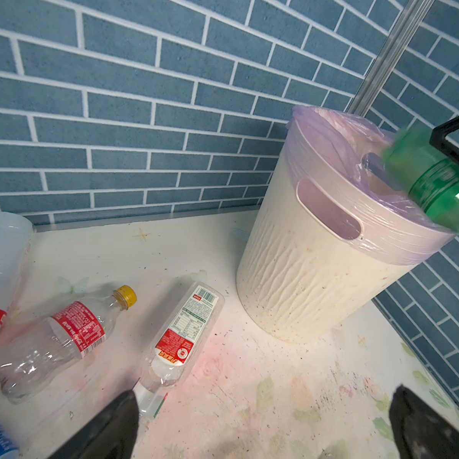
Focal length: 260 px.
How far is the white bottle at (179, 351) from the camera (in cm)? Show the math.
Real span ≈ 6.0 cm
Edge pixels: (154, 339), (195, 360)
Span in the image = √((195 − 154)² + (360 − 339)²) = 46 px
Distance from the camera = focal length × real span ÷ span in the image = 260 × 6.0 ÷ 46 = 33.9 cm
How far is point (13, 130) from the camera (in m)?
0.336
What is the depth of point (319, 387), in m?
0.443
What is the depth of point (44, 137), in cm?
36.0
